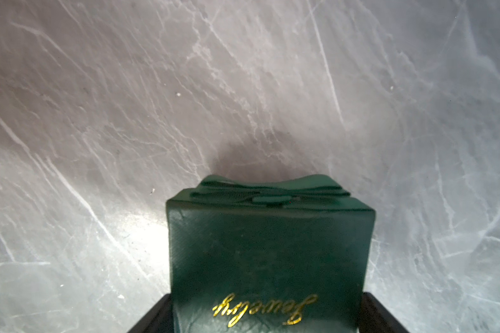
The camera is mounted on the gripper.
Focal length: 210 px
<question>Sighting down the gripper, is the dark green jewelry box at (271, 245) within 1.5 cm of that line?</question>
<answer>No.</answer>
